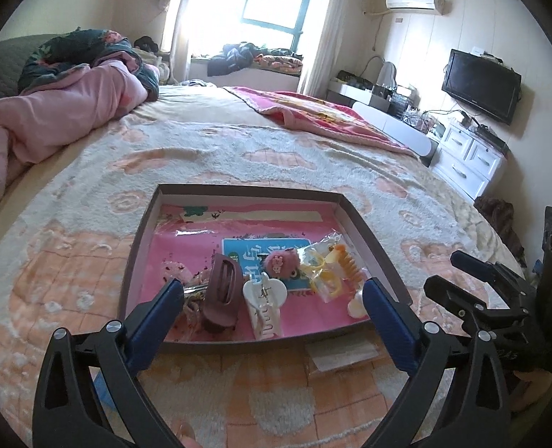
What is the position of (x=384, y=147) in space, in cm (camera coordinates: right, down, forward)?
(48.9, -34.4, 86.6)

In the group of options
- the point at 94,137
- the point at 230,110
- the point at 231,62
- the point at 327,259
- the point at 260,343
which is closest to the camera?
the point at 260,343

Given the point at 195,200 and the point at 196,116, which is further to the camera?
the point at 196,116

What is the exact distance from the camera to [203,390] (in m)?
0.137

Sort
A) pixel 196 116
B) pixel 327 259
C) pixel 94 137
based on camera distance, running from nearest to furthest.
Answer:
1. pixel 327 259
2. pixel 94 137
3. pixel 196 116

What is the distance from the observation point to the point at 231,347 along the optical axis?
0.503ft

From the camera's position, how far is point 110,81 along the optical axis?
44.4cm

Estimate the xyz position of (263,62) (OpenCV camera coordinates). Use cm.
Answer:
(-14.0, -196.5, 217.2)

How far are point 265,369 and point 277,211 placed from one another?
0.771 feet

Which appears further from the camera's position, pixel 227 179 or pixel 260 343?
pixel 227 179

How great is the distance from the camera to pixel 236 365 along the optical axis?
16.4 cm

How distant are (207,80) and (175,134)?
86.65 inches

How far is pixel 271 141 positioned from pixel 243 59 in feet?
7.501

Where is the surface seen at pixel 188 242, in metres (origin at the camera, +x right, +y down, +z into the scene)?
(-0.110, 0.024, 0.262)

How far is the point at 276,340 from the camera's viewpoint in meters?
0.157

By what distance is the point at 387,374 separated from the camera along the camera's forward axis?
16.9 centimetres

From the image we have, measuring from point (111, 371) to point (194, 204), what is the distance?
294 millimetres

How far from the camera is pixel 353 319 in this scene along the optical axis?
22.3 centimetres

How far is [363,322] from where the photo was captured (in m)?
0.182

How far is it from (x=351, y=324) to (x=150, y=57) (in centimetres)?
236.7

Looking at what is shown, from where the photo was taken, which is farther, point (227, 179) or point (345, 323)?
point (227, 179)

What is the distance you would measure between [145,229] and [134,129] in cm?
47.2

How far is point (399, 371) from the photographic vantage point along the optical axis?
17.0 centimetres
